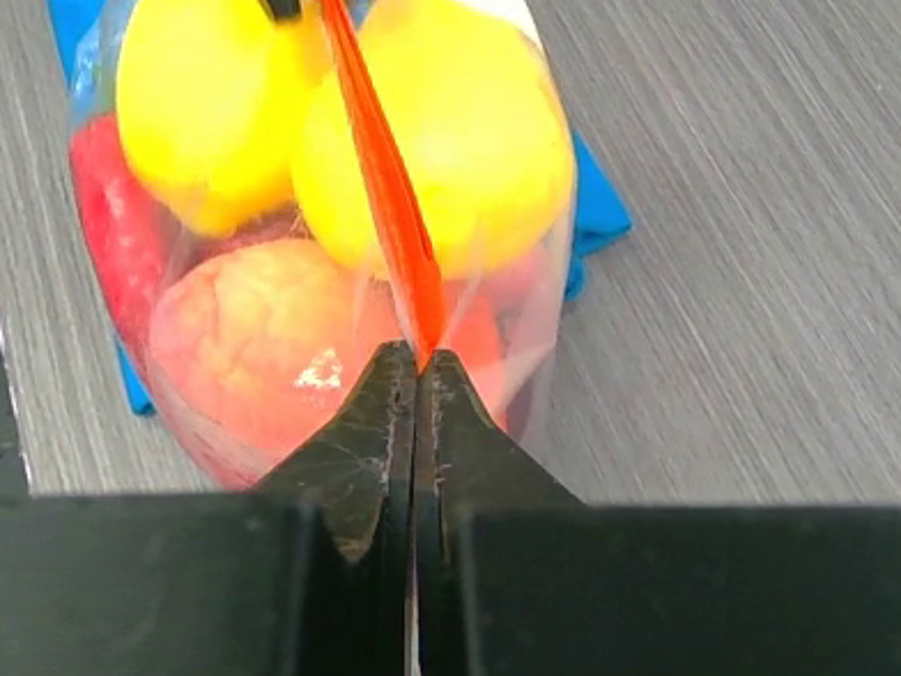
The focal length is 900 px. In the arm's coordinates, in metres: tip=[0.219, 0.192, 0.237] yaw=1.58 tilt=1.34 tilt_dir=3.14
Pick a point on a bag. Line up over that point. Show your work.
Bag: at (219, 189)
Going straight down, the gripper lands at: (385, 568)
Offset right in the image ≈ -0.051 m
Offset up in the image ≈ 0.075 m
Image right, in the arm's axes = (cos(yaw), sin(yaw)) = (cos(1.58), sin(1.58)) = (-0.009, 1.000)
Image up, in the arm's axes = (-sin(yaw), cos(yaw)) = (-1.000, -0.009)
Move = offset right * image right + offset up * image up = -0.051 * (-0.009, 1.000) + 0.075 * (-1.000, -0.009) = (-0.075, -0.052) m
Target = tip + move = (0.219, 0.192) + (-0.075, -0.052) = (0.144, 0.140) m
Distance to move = sqrt((-0.075)^2 + (-0.052)^2) = 0.091 m
Lined up to begin with (within 0.02 m)? 0.091 >= 0.02, so no
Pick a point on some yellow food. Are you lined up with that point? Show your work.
Yellow food: at (214, 79)
Going straight down, the gripper lands at: (385, 568)
Offset right in the image ≈ -0.052 m
Offset up in the image ≈ 0.095 m
Image right, in the arm's axes = (cos(yaw), sin(yaw)) = (cos(1.58), sin(1.58)) = (-0.009, 1.000)
Image up, in the arm's axes = (-sin(yaw), cos(yaw)) = (-1.000, -0.009)
Move = offset right * image right + offset up * image up = -0.052 * (-0.009, 1.000) + 0.095 * (-1.000, -0.009) = (-0.095, -0.053) m
Target = tip + move = (0.219, 0.192) + (-0.095, -0.053) = (0.124, 0.139) m
Distance to move = sqrt((-0.095)^2 + (-0.053)^2) = 0.109 m
Lined up (within 0.02 m)? 0.109 >= 0.02, so no
